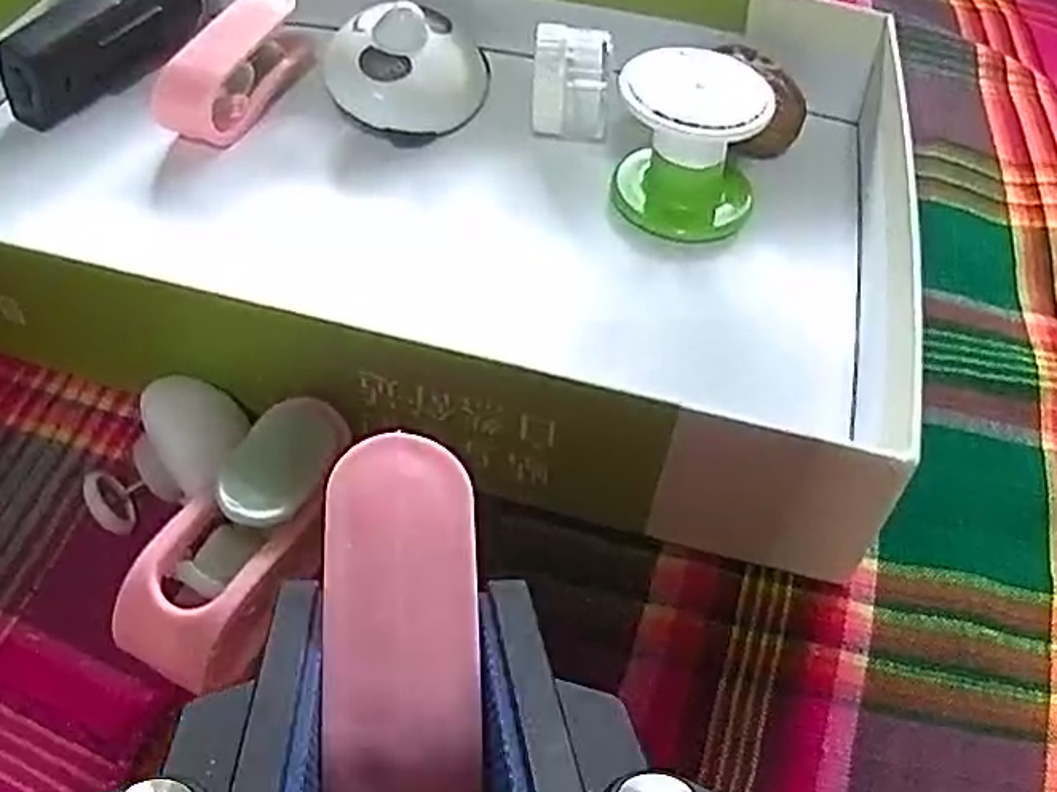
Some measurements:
How far into the scene is the pink oblong clip @ (233, 63), counting from the camera?
a) 23.3 centimetres b) 36.6 centimetres
a
How wide do my fingers need to spread to hold the pink oblong clip @ (233, 63)?
a) 5.1 centimetres b) 2.6 centimetres c) 0.7 centimetres d) 1.3 centimetres
b
Work out how far the pink oblong clip @ (233, 63) is from the box @ (730, 438).
a) 15.6 centimetres b) 48.0 centimetres c) 8.9 centimetres d) 27.4 centimetres
a
How far back from the lens is the box @ (730, 438)?
a) 55.3 centimetres b) 27.5 centimetres c) 13.7 centimetres d) 111.0 centimetres
c
